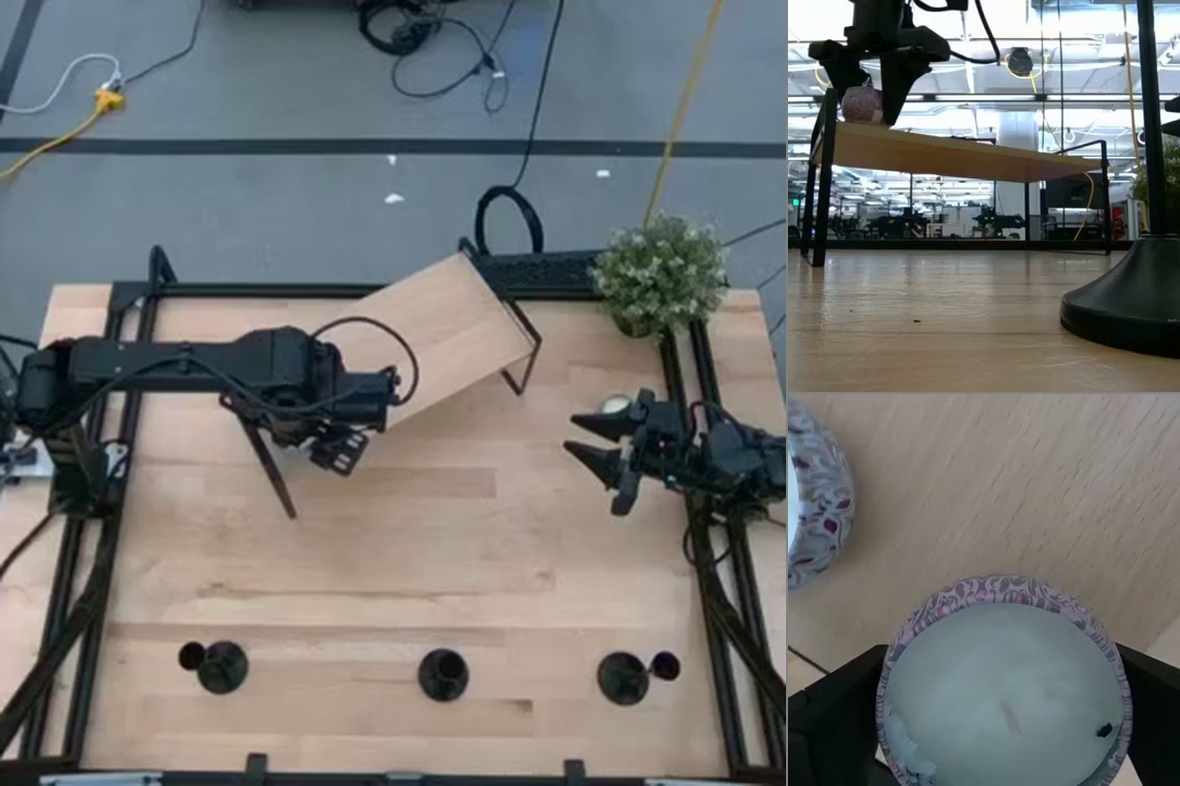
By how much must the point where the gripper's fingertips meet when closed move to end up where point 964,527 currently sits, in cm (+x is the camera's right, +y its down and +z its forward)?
(-1.1, -5.0, 5.7)

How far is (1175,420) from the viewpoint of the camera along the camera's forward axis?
172mm

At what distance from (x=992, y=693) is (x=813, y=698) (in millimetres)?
42

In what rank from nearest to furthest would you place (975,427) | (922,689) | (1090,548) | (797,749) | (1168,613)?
(797,749) → (922,689) → (975,427) → (1090,548) → (1168,613)

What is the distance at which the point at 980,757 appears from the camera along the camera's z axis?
89 mm

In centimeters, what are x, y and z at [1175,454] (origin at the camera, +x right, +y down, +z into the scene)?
(9.1, -6.5, 17.6)

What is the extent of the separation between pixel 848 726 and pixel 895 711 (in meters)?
0.015

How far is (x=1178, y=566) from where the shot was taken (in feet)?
0.637

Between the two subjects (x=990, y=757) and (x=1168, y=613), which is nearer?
(x=990, y=757)

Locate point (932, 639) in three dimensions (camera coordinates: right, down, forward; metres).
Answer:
(-0.013, 0.012, 0.087)

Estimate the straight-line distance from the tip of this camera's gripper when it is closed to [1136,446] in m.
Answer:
0.127

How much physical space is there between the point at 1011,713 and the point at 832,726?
0.142 ft

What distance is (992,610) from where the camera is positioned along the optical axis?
0.284ft

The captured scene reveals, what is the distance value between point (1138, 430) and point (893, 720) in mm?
165

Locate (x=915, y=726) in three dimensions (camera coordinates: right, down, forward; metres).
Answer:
(-0.017, 0.034, 0.087)

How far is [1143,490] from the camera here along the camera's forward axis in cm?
17.7

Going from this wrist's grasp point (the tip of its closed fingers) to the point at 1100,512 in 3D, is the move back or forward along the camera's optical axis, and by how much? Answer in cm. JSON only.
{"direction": "forward", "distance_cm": 6.7}

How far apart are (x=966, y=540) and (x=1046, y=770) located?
10.7cm

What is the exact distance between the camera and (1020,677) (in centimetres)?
8.8

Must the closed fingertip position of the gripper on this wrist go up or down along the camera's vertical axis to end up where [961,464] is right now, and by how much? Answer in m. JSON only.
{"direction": "up", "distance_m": 0.077}

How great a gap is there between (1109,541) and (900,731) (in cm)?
14.1

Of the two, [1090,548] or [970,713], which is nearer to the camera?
[970,713]

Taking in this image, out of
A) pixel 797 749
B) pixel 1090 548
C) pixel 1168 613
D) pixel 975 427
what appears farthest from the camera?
pixel 1168 613

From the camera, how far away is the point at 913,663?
0.282 feet

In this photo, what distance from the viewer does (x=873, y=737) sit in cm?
8.7

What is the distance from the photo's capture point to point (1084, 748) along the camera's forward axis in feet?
0.295

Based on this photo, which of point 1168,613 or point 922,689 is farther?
point 1168,613
